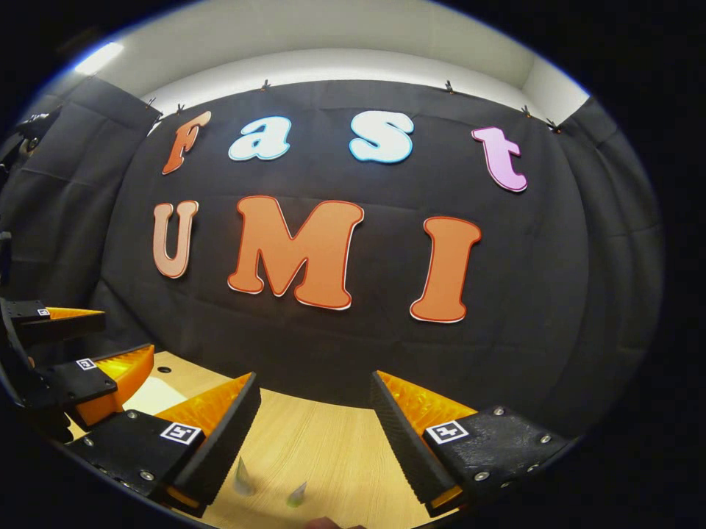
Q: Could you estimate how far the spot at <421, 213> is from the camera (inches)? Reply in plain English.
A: The z-distance from the camera to the spot at <421, 213> is 23.1 in.
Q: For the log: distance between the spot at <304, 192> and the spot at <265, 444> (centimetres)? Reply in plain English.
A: Going straight from the spot at <304, 192> to the spot at <265, 444> covers 75.3 cm.
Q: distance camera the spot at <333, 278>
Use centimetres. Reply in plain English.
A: From the viewpoint of this photo, the spot at <333, 278> is 60.0 cm away.
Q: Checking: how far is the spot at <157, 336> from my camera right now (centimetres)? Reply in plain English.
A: The spot at <157, 336> is at a depth of 66.9 cm.
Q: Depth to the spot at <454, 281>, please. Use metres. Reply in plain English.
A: The z-distance from the camera to the spot at <454, 281> is 0.577 m.
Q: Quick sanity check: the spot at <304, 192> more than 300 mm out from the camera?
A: yes
